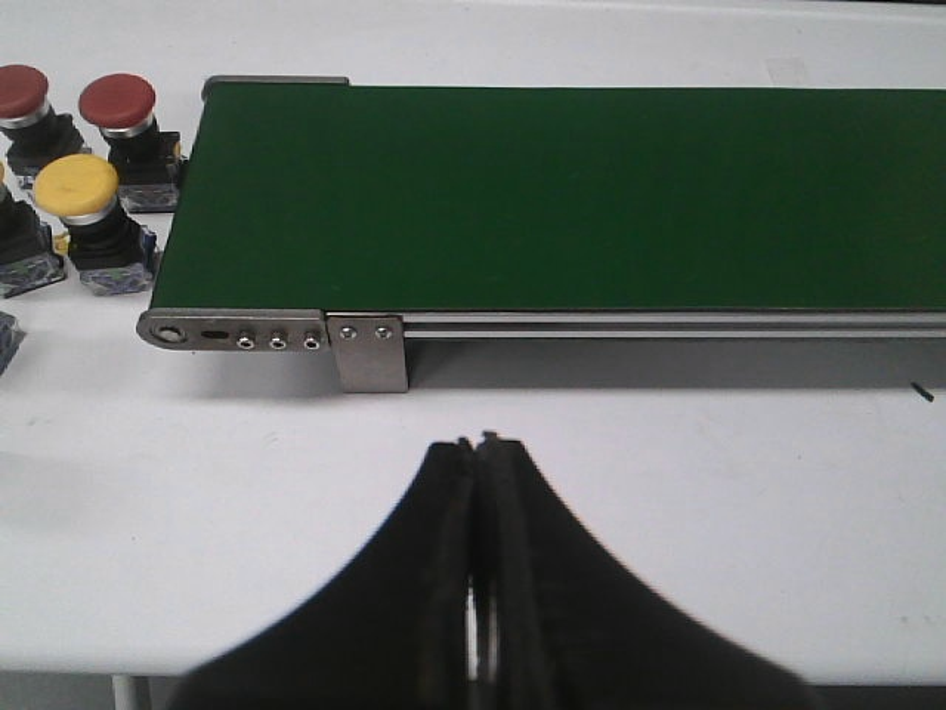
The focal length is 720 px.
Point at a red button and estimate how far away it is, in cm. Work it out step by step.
Pixel: (116, 99)
Opposite edges: (79, 102), (154, 102)
Size in the image = 154 - 79 = 75 px
Physical size ≈ 3.7 cm
Distance from the camera = focal length * physical size / size in the image = 720 * 3.7 / 75 = 35.5 cm
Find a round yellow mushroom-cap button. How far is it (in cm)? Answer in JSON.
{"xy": [74, 185], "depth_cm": 34.6}
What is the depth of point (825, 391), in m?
0.383
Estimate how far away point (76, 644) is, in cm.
30.6
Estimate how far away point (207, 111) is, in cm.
38.5
